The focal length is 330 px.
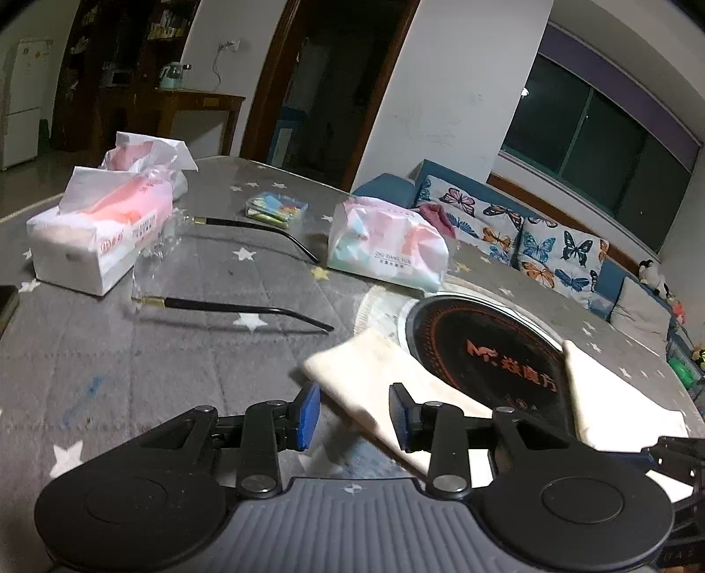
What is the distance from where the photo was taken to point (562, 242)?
1616mm

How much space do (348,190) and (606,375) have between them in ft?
6.422

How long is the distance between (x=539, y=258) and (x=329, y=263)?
1751mm

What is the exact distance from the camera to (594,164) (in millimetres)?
2048

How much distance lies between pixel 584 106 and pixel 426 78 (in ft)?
5.097

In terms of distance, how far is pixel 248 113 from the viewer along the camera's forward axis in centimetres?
196.2

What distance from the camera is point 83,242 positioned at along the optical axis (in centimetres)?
15.4

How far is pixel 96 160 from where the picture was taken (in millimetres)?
1816

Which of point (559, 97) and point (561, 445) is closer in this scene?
point (561, 445)

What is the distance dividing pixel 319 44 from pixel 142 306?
13.157 feet

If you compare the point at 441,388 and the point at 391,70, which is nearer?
the point at 441,388

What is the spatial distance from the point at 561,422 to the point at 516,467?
24.6cm

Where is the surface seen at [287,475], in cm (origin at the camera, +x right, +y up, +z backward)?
(-3.2, -8.0, -13.9)

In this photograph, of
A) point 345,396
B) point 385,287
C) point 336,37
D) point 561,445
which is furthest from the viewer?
point 336,37

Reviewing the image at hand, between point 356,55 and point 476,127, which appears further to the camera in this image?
point 356,55

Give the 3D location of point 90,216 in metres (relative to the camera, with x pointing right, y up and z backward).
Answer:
(-0.181, 0.063, -0.161)

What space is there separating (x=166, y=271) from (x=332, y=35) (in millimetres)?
3921

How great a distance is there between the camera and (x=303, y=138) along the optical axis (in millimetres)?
3394

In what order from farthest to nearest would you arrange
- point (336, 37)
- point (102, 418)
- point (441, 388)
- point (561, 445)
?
point (336, 37), point (441, 388), point (102, 418), point (561, 445)

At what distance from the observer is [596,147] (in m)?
1.971

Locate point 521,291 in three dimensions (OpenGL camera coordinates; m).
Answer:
(0.266, 0.028, -0.470)

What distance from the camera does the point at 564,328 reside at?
0.417 metres

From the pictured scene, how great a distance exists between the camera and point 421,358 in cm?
25.8
